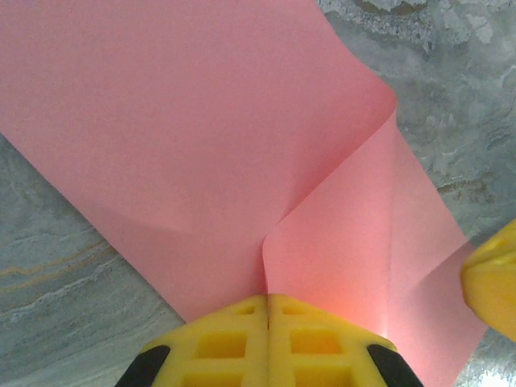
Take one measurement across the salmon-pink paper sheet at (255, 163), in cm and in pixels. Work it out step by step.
True span ≈ 10.0 cm
Edges: (142, 275), (359, 61)
Apparent span = sqrt((359 - 142)^2 + (275 - 61)^2) = 305 px
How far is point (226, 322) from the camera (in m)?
0.07
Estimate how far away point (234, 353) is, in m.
0.07
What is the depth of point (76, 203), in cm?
7.9
